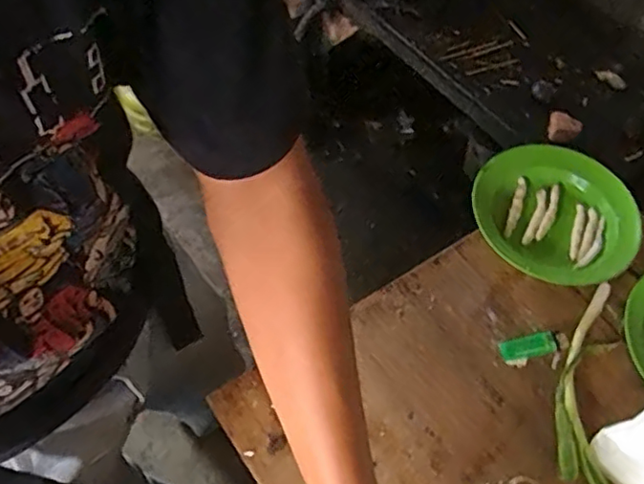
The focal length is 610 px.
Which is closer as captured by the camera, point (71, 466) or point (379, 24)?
point (71, 466)

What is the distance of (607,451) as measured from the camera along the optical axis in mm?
597

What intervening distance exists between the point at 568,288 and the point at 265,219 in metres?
0.467

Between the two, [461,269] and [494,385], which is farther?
[461,269]

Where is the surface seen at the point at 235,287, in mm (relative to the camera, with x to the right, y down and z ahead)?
(-58, 32, 423)

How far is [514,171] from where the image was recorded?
80.2 cm

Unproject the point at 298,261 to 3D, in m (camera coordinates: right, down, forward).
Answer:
(-0.014, 0.013, 0.388)

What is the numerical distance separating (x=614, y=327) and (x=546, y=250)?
12.5 cm

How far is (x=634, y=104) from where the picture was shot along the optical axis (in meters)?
1.339

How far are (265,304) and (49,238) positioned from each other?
0.470 ft

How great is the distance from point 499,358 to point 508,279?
105mm

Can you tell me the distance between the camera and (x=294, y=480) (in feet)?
1.929

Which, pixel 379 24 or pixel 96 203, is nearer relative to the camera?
pixel 96 203

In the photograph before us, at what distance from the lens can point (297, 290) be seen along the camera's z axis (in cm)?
39.4

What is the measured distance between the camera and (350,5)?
5.091 ft

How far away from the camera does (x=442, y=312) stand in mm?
695

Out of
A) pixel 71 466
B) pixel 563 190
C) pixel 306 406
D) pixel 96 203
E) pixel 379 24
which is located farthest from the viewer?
pixel 379 24

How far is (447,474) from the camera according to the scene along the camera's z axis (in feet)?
1.952

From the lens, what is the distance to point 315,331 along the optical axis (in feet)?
1.305

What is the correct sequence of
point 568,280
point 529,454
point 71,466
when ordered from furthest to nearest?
point 568,280, point 529,454, point 71,466

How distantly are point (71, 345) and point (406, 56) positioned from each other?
124.4 centimetres

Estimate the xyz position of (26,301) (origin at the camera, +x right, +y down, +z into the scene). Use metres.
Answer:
(-0.154, 0.032, 0.336)

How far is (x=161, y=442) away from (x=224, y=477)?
181 millimetres
